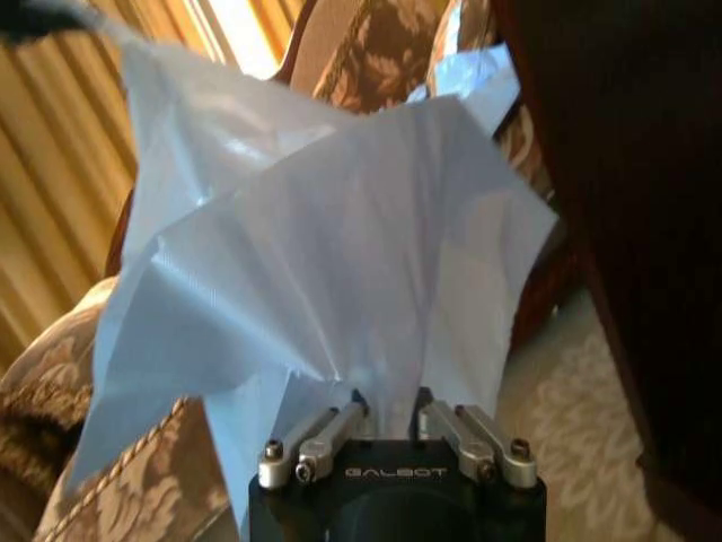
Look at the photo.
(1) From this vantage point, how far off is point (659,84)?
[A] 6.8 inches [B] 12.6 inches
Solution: B
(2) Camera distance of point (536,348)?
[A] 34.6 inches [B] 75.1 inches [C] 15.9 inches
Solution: A
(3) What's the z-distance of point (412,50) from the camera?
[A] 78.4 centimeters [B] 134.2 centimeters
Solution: B
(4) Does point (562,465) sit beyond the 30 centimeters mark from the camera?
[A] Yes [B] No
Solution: A
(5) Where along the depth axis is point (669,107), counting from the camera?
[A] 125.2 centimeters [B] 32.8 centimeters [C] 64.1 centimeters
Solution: B
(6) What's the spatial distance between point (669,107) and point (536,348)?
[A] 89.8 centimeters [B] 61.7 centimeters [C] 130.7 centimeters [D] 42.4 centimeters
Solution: B
